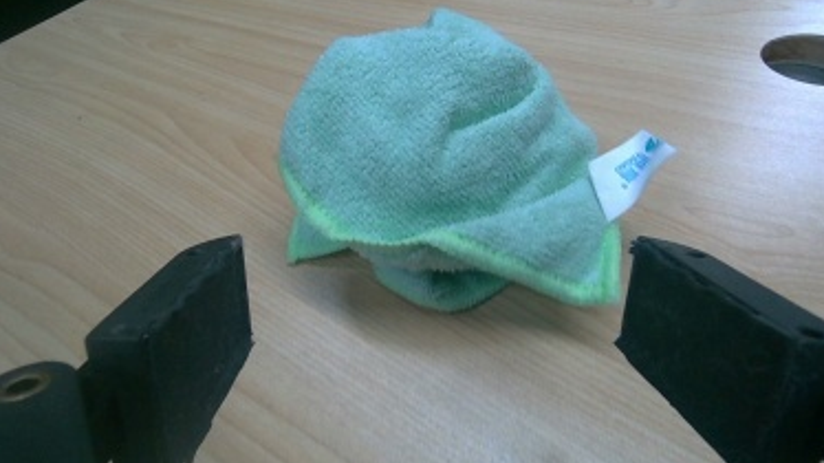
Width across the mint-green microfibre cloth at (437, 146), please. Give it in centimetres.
10.9 centimetres

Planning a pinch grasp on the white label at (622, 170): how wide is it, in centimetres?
1.6 centimetres

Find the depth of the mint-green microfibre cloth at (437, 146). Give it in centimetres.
15.3 centimetres

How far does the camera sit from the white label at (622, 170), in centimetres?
15.9 centimetres

